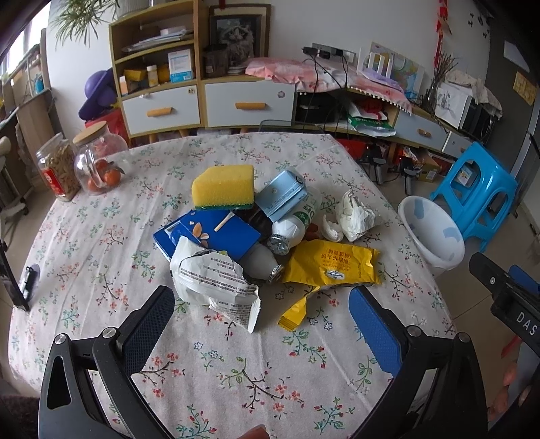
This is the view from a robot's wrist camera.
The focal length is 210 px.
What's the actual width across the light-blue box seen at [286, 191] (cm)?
3.3 cm
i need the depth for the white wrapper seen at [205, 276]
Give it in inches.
7.1 in
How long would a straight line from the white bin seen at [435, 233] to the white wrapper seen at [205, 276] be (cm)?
50.1 cm
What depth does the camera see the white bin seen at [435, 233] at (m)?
0.369 m
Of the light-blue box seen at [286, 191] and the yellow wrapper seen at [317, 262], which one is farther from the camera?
the yellow wrapper
